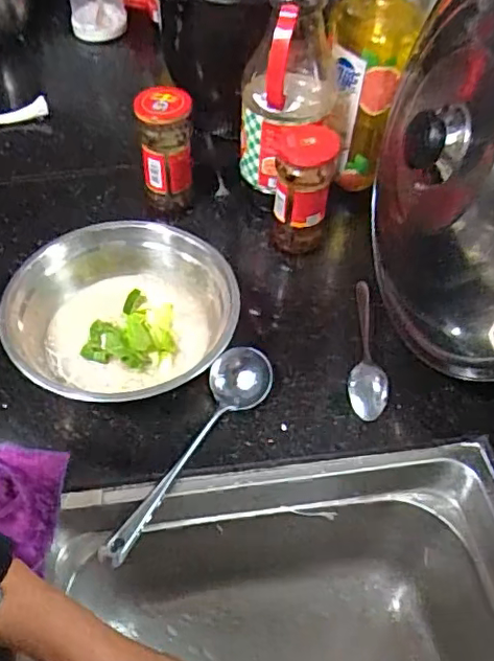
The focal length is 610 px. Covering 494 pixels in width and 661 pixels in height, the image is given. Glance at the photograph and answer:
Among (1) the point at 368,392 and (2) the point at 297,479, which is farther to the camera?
(1) the point at 368,392

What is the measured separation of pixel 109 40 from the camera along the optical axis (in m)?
1.065

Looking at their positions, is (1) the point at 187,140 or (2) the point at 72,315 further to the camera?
(1) the point at 187,140

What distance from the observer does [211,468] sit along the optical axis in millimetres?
566

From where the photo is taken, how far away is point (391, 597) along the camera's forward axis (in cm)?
67.4

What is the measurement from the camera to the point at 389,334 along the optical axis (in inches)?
25.45

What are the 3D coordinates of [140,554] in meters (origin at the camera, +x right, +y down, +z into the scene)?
(-0.110, 0.230, 0.610)

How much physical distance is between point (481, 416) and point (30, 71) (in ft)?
3.253

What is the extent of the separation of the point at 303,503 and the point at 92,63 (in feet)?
2.929

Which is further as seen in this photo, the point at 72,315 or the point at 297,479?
the point at 72,315

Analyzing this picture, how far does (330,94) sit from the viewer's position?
0.721 m

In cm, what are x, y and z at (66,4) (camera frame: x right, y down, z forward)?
(-31.0, -55.5, 104.6)

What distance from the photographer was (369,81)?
27.59 inches

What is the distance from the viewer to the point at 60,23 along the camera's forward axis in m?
1.071

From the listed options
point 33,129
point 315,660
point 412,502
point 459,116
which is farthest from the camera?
point 33,129

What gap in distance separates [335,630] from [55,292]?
18.90 inches

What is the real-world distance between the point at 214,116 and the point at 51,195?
10.05 inches

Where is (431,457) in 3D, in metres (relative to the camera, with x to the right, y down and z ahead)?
(0.173, 0.120, 0.586)

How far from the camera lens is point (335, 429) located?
596mm

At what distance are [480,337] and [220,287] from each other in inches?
9.92

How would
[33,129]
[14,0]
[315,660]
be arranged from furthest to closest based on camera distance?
1. [14,0]
2. [33,129]
3. [315,660]

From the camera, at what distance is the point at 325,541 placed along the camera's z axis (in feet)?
2.098

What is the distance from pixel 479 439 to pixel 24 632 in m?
0.434
